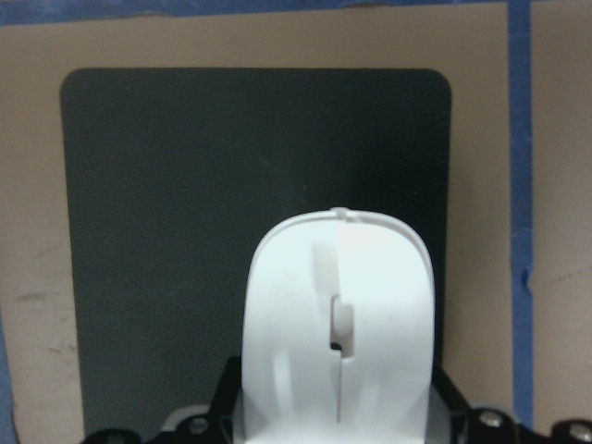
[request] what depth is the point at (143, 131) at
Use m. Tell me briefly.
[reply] About 0.182 m from the camera.
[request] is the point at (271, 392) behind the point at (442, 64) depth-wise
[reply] No.
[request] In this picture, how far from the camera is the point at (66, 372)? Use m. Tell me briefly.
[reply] Roughly 0.194 m.
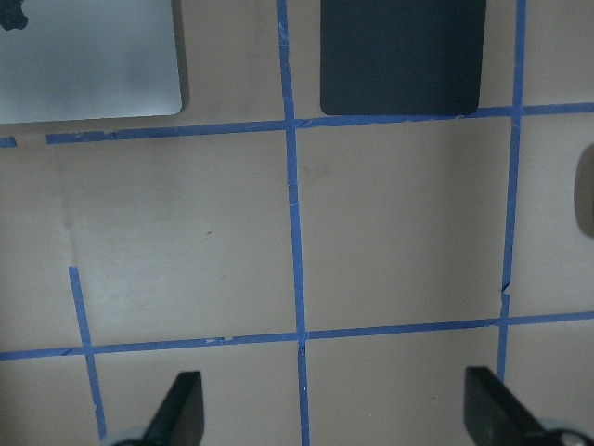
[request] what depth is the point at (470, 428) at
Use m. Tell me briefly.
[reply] About 0.141 m from the camera.
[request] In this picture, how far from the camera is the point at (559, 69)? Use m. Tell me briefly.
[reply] Roughly 0.443 m.
